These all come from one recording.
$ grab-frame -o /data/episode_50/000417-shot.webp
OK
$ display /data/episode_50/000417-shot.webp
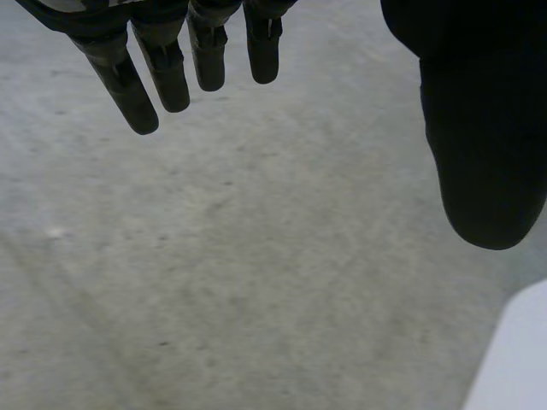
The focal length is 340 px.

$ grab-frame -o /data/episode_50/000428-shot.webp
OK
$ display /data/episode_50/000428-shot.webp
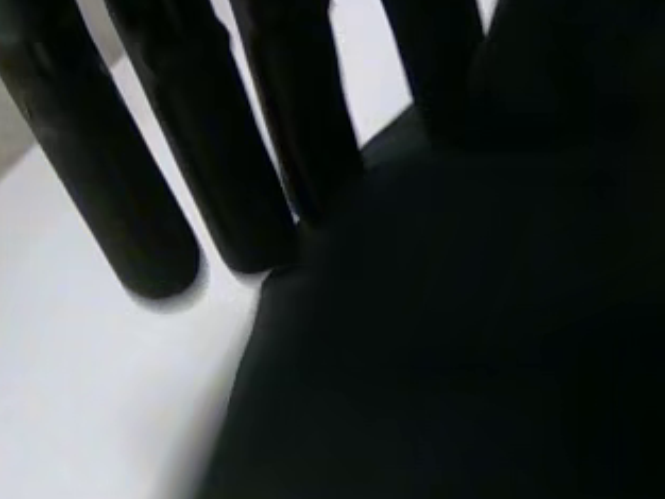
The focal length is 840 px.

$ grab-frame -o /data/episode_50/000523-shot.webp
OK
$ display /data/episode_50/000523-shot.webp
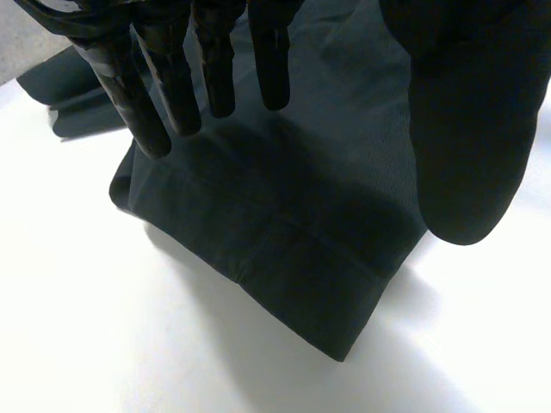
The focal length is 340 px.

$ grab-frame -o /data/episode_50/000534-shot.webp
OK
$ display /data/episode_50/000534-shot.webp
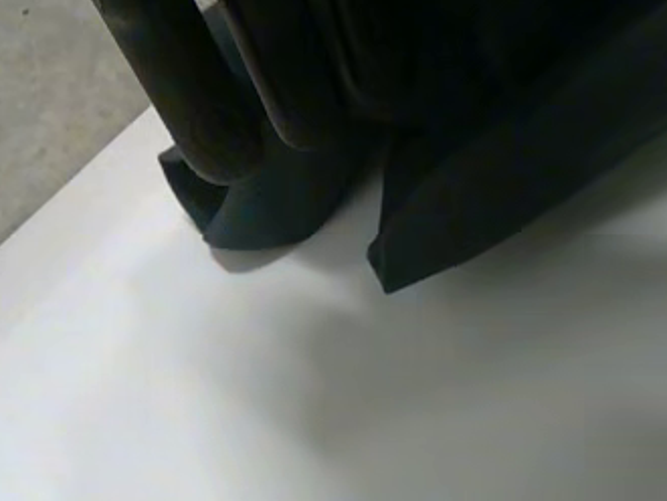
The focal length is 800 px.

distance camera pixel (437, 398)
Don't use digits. Twenty-one centimetres.
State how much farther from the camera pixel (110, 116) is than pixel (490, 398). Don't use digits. Thirty-three centimetres.
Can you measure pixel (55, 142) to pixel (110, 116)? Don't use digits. Four centimetres.
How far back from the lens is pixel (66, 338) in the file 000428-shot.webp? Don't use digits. Thirty-six centimetres.
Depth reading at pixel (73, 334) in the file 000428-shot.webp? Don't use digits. Thirty-six centimetres.
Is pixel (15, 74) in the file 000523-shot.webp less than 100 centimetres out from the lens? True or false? True.
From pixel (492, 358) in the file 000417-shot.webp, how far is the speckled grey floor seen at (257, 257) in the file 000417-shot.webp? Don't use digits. Forty-seven centimetres.
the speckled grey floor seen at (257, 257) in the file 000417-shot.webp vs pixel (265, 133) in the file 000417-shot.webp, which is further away Pixel (265, 133) in the file 000417-shot.webp.
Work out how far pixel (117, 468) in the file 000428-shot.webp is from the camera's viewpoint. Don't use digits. Twenty-eight centimetres.
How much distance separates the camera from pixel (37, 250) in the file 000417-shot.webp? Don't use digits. Fifty-five centimetres.
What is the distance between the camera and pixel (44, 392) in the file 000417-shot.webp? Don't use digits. Forty-five centimetres.
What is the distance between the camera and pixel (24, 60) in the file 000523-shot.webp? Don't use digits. Sixty-five centimetres.
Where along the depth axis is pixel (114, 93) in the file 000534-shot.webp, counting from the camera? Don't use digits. Fifty-three centimetres.
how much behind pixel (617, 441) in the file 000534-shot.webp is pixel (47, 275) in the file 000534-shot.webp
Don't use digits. Twenty-three centimetres.
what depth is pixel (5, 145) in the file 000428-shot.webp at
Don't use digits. Fifty-seven centimetres.
